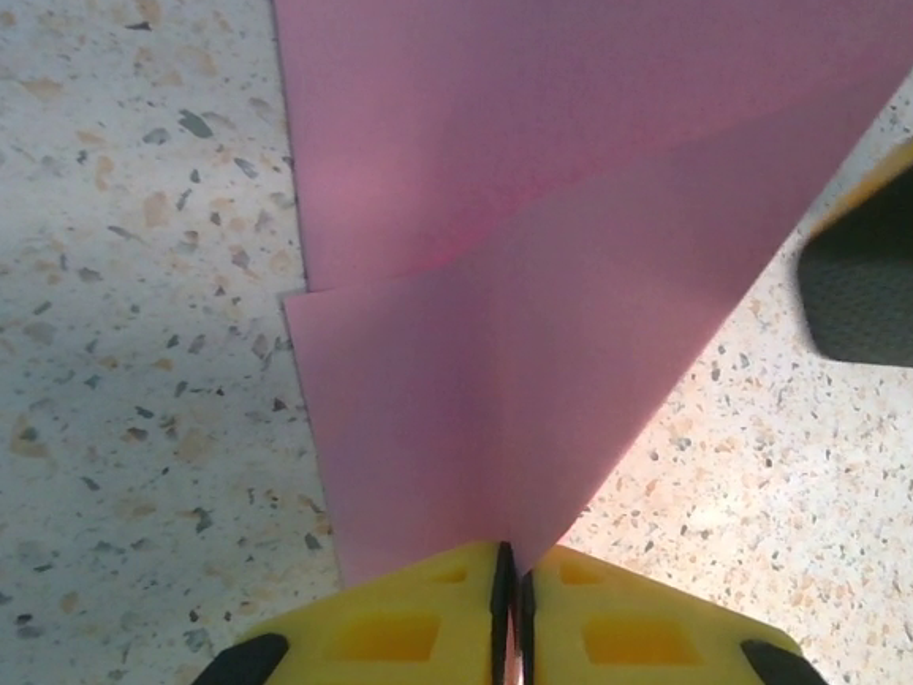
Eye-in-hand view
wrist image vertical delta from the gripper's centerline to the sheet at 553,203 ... 4.1cm up.
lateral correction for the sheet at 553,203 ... 0.7cm to the right.
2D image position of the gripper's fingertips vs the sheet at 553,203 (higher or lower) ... Lower.
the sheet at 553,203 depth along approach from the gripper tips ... 6.0cm.
